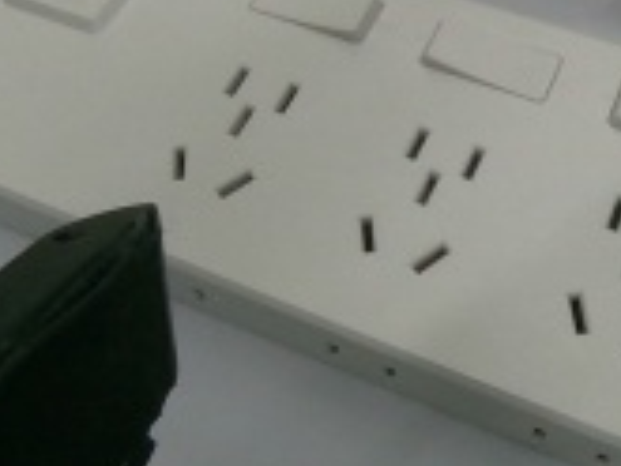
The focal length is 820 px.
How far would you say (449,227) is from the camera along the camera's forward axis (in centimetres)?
16.2

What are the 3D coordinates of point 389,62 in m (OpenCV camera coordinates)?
(0.018, -0.039, 0.182)

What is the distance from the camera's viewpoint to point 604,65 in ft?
0.57

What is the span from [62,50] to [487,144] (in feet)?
0.33

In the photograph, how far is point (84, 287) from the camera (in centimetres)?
8.0

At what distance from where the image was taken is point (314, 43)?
0.19 meters

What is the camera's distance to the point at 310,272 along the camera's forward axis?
163 mm

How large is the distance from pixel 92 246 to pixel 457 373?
84 millimetres

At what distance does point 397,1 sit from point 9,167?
0.303 feet

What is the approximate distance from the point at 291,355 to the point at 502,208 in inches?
2.21

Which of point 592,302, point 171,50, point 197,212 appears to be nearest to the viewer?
point 592,302

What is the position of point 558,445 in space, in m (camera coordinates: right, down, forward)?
(0.048, 0.041, 0.153)

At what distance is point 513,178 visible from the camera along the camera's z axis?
164 millimetres

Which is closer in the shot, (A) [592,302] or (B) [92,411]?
(B) [92,411]

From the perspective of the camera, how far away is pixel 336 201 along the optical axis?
0.17m

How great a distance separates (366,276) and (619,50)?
0.08 metres

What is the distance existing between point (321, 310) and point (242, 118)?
0.160 ft

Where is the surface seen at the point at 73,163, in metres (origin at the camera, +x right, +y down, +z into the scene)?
(-0.049, -0.015, 0.183)

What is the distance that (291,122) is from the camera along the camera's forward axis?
0.18 meters

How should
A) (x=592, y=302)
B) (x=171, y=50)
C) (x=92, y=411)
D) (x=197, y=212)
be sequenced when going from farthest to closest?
(x=171, y=50) → (x=197, y=212) → (x=592, y=302) → (x=92, y=411)

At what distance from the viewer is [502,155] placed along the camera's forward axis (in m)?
0.17

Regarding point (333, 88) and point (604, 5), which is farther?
point (604, 5)

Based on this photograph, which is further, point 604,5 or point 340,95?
point 604,5
